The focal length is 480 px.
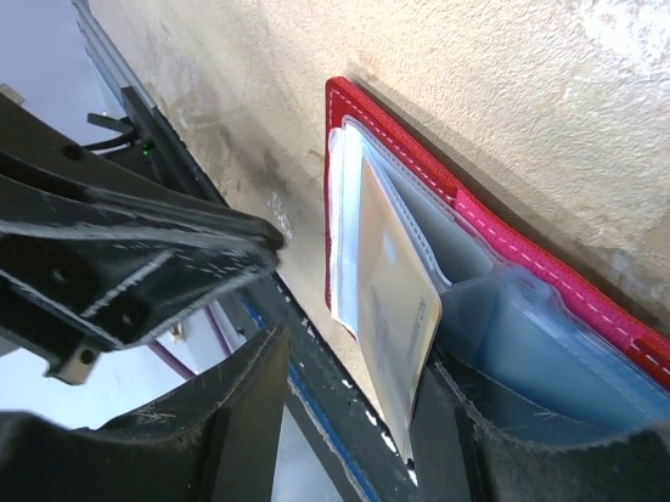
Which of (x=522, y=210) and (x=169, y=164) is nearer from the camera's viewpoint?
(x=522, y=210)

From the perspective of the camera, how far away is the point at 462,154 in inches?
4.35

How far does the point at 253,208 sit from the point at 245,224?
10.2 cm

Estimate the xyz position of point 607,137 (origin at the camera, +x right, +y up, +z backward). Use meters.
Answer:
(0.046, 0.019, -0.080)

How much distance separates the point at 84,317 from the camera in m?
0.18

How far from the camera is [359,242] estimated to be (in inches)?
5.60

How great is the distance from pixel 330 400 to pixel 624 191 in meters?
0.20

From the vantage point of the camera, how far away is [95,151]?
0.39 m

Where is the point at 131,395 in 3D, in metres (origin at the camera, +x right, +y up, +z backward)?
(-1.110, -0.791, -2.589)

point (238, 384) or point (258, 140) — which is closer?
point (238, 384)

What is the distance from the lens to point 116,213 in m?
0.16

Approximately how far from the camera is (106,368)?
2.63 meters

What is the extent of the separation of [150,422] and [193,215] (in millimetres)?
99

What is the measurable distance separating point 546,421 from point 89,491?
6.1 cm

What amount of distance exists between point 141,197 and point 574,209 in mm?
133

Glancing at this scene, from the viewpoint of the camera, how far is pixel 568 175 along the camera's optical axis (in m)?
0.09

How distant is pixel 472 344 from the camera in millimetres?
105

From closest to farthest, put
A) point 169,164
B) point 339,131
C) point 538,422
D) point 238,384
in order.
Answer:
point 538,422, point 238,384, point 339,131, point 169,164

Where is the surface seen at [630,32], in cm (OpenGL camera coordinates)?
(4.4, 3.3, -7.1)

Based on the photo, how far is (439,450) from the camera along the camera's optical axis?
8.7 cm

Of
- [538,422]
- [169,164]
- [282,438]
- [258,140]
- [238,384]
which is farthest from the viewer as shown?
[282,438]

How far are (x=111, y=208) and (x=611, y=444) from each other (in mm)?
158

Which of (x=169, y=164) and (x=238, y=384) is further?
(x=169, y=164)
